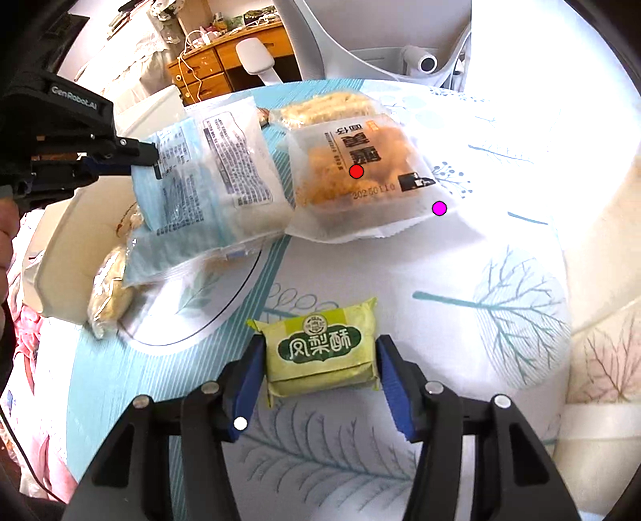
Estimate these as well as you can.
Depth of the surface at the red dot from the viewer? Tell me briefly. 0.13 metres or so.
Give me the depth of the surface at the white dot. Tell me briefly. Somewhere near 0.07 metres.
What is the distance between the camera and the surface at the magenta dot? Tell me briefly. 0.13 metres from the camera.
